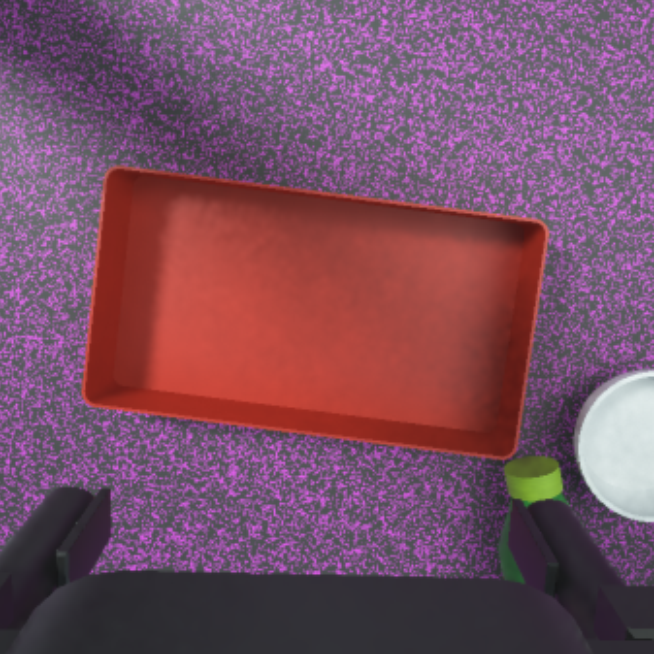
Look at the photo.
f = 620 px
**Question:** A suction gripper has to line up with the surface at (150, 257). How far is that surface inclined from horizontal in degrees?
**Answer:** 0 deg.

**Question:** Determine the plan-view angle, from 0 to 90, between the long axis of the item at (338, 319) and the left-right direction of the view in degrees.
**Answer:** 7 deg.

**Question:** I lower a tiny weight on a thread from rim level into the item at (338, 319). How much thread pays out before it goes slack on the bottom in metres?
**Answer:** 0.040 metres.

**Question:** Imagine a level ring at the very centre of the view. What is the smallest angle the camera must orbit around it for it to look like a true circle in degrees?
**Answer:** 9 deg.

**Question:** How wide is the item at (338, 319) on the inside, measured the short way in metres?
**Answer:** 0.126 metres.

